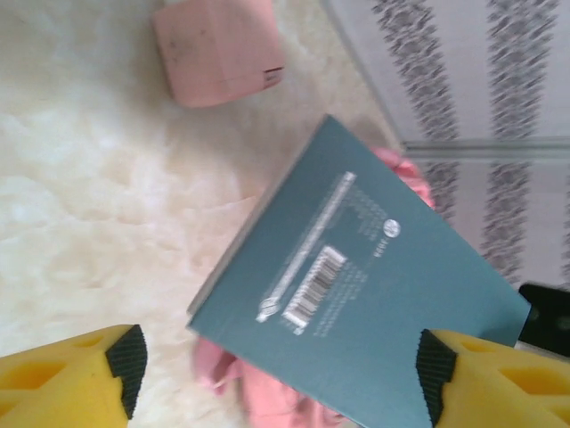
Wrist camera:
The small pink box at (220, 51): still ahead of the fingertips after they advance 0.4 m in the direction they face? Yes or no?

no

The book at (325, 292): still ahead of the fingertips after they advance 0.02 m in the direction they face? Yes or no?

yes

What is the lateral distance, with direction, from the gripper tips to the book at (325, 292) in meters? Use a full sentence.

The lateral move that lines the hand up with the book at (325, 292) is 0.016 m to the right.

Side of the small pink box at (220, 51) with respect to the end effector: left or right? Use a full sentence.

For alignment with the small pink box at (220, 51), the direction of travel is left.

